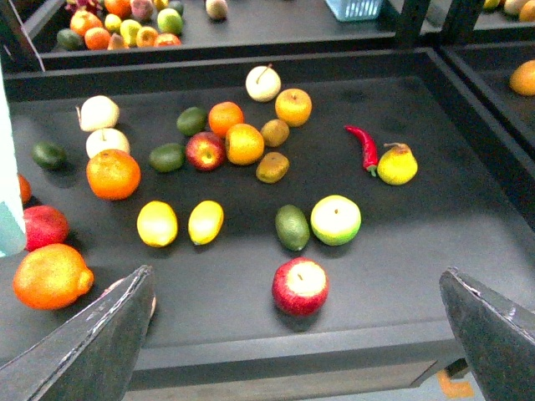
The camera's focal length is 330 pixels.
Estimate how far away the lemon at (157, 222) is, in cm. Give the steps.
Physical span ≈ 8.1 cm
Opposite edges: (157, 200), (157, 246)
Apparent span = 246 − 200 = 46 px
Distance from the camera = focal length × physical span ÷ apparent span = 330 × 8.1 ÷ 46 = 58.1 cm
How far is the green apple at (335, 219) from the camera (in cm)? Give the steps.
Physical span ≈ 8.5 cm
Opposite edges: (318, 237), (353, 202)
Apparent span = √((353 − 318)² + (237 − 202)²) = 49 px
Distance from the camera = focal length × physical span ÷ apparent span = 330 × 8.5 ÷ 49 = 57.2 cm
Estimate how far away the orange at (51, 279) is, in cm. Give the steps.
Physical span ≈ 9.9 cm
Opposite edges: (32, 250), (68, 305)
Apparent span = √((68 − 32)² + (305 − 250)²) = 66 px
Distance from the camera = focal length × physical span ÷ apparent span = 330 × 9.9 ÷ 66 = 49.5 cm
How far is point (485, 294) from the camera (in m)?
0.083
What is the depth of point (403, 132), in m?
0.781
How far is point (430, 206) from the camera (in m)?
0.635
